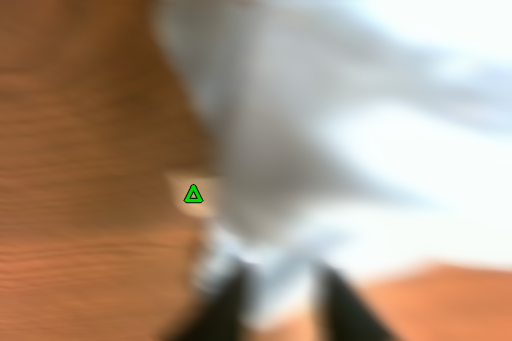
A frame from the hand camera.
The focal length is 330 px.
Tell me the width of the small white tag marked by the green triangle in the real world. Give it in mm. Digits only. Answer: 21
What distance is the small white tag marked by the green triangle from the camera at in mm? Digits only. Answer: 178
